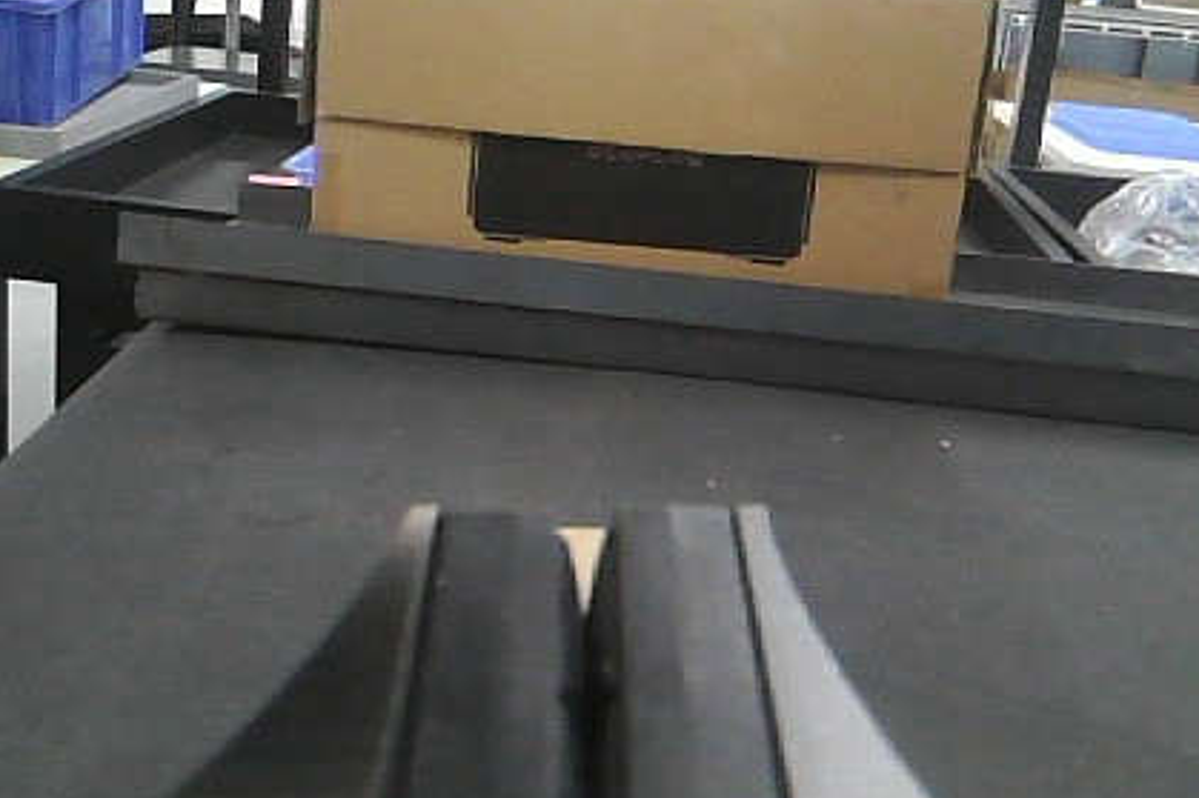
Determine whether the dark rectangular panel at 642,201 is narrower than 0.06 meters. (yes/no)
no

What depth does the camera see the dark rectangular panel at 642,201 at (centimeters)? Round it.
approximately 102 centimeters

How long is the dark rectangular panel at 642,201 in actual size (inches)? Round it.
approximately 10 inches

